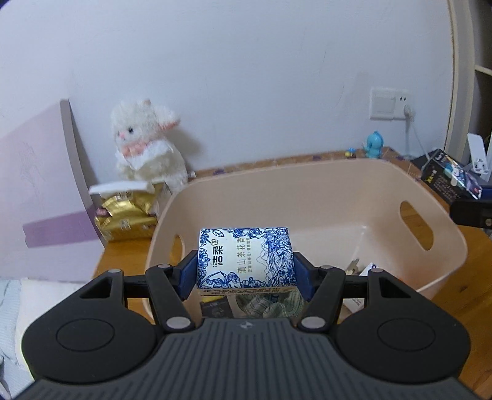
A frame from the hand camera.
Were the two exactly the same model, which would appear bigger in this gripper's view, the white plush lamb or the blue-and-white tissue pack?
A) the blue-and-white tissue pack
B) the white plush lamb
A)

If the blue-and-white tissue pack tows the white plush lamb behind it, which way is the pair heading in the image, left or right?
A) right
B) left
A)

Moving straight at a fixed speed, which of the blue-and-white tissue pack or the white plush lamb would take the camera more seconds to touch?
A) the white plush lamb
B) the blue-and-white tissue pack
A)

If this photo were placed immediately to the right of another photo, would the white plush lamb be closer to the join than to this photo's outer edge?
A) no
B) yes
B)

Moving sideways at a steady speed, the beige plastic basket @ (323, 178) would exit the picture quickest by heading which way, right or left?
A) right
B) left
A)

